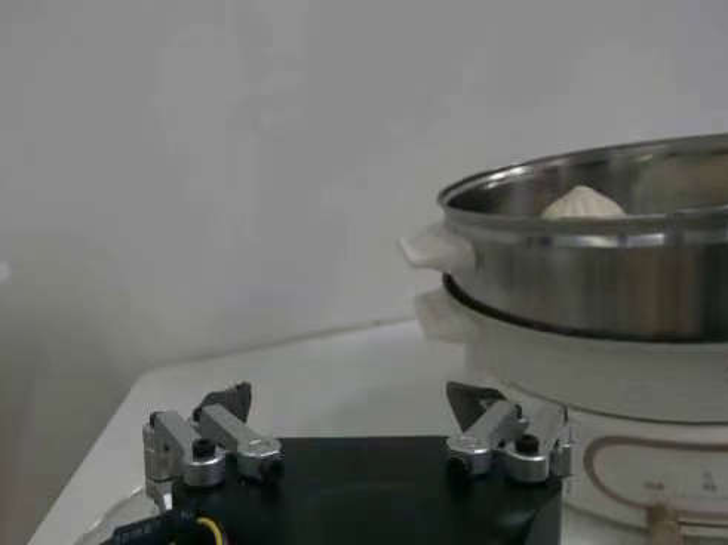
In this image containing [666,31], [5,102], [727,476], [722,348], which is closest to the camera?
[722,348]

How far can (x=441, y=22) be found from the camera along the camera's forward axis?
24.50 inches

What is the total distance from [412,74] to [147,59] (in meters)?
0.338

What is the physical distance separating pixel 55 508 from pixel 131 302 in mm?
307

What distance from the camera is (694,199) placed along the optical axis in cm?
47.5

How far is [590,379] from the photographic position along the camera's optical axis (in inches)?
12.21

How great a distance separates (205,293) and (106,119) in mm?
267

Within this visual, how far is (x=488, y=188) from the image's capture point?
0.480 meters

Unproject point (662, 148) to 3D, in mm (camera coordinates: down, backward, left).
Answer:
(-116, -480, -279)

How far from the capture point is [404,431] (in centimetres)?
48.5

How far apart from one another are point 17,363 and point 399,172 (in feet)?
2.063

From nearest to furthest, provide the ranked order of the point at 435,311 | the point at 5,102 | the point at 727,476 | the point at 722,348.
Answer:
the point at 722,348
the point at 727,476
the point at 435,311
the point at 5,102

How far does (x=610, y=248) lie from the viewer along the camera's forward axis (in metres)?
0.275

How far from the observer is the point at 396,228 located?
0.696 m

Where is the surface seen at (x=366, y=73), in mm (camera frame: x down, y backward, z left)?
(-256, -630, -3)

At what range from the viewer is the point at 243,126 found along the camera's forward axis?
24.83 inches

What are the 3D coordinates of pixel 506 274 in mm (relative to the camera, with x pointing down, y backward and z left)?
(2, -328, -93)

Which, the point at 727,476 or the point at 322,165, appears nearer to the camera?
the point at 727,476

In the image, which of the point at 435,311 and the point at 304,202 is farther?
the point at 304,202

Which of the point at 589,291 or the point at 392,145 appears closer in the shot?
the point at 589,291

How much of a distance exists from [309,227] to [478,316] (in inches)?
14.62

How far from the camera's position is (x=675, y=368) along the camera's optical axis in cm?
28.4

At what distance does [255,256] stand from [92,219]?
22.9 cm
